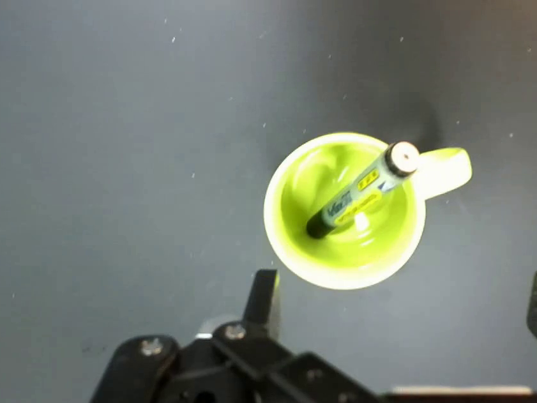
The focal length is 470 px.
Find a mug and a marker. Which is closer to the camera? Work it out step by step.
Mug: pixel (347, 260), depth ≈ 28.5 cm
Marker: pixel (392, 168), depth ≈ 22.1 cm
Depths: 22.1 < 28.5
Answer: marker
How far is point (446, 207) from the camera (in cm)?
34.4
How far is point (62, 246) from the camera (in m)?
0.36
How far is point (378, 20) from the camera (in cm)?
31.6
